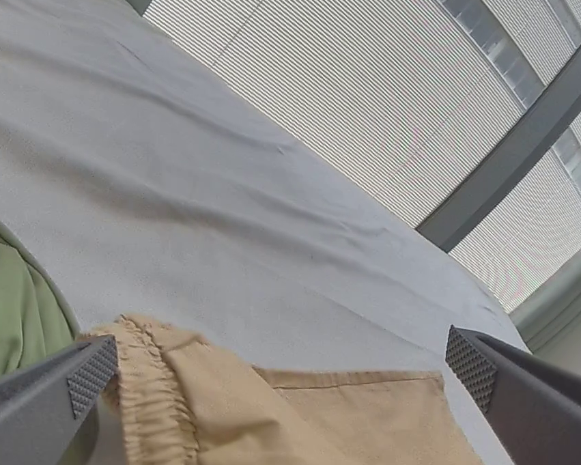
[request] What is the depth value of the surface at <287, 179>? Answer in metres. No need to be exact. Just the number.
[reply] 0.67
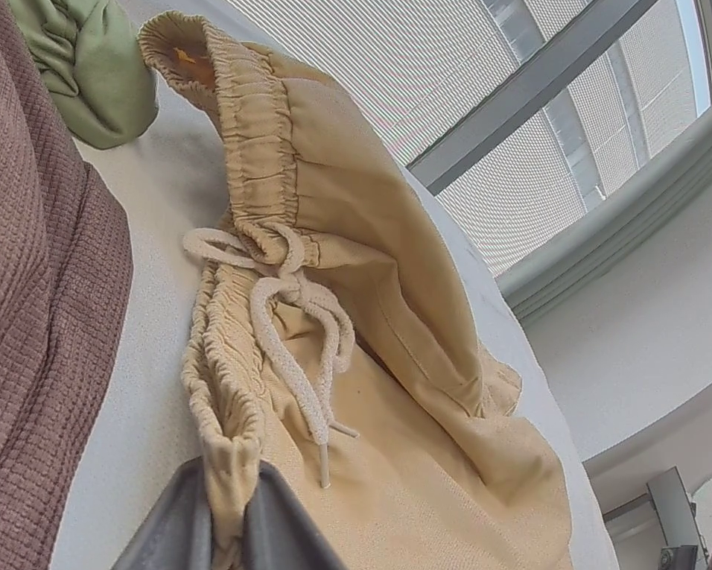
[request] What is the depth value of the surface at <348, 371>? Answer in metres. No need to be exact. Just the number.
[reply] 0.19
